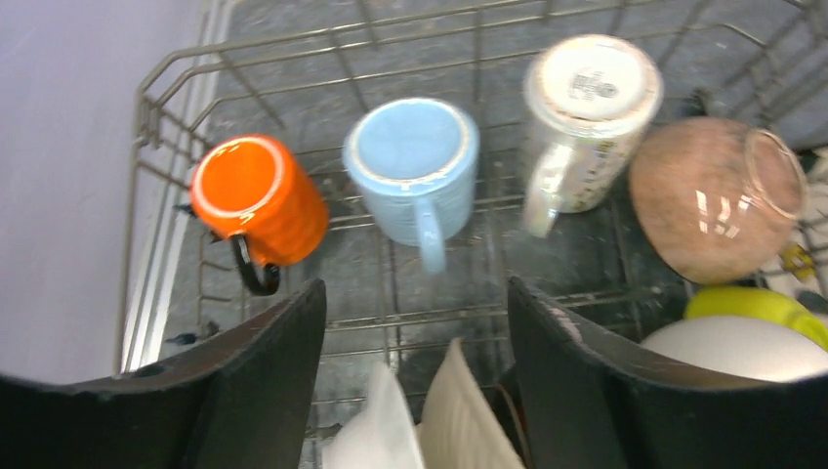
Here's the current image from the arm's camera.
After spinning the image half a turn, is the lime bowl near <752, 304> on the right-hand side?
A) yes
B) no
B

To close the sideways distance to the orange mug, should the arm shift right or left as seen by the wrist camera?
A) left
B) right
A

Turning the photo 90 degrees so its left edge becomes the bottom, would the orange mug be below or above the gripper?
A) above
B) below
B

